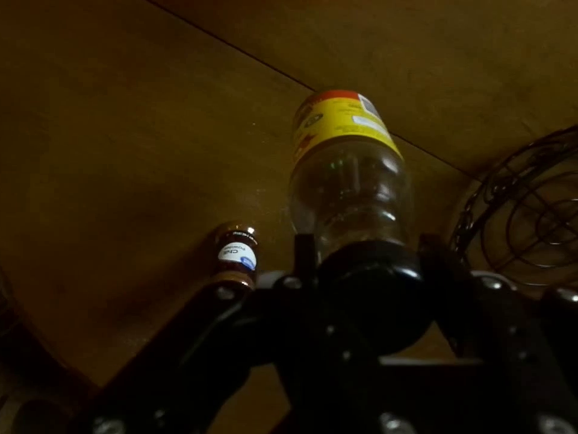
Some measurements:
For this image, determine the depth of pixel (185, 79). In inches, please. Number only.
15.4
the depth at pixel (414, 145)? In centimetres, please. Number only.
42.4
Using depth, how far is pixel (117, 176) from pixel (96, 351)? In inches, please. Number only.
10.1
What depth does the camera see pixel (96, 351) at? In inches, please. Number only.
22.1
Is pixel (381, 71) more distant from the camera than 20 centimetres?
yes
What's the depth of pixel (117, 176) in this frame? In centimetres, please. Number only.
43.8
